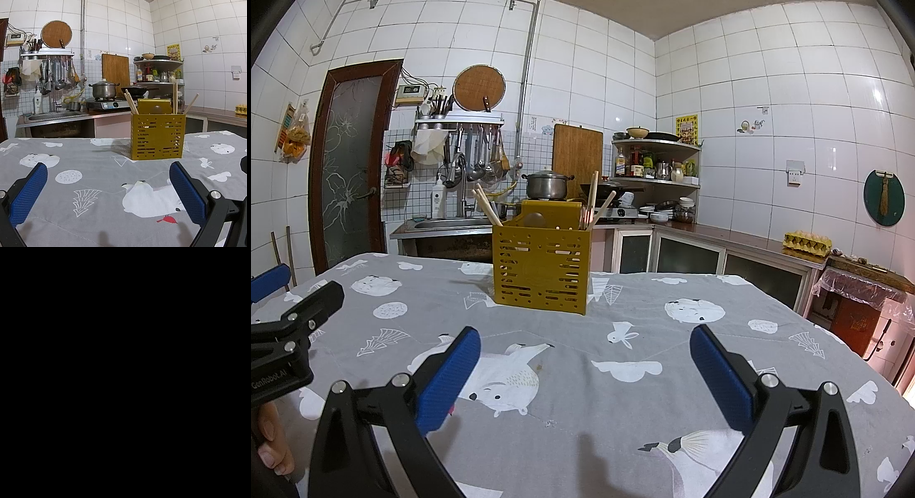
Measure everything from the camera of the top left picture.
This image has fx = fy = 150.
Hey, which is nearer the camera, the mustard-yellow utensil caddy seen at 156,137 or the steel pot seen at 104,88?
The mustard-yellow utensil caddy.
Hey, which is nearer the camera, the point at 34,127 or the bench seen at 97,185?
The bench seen at 97,185.
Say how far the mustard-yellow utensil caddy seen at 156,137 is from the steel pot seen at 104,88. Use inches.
43.8 inches.
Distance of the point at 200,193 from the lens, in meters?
0.068 meters.
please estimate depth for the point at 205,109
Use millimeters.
1590 millimeters.
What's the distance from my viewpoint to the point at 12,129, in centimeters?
123.7 centimeters.
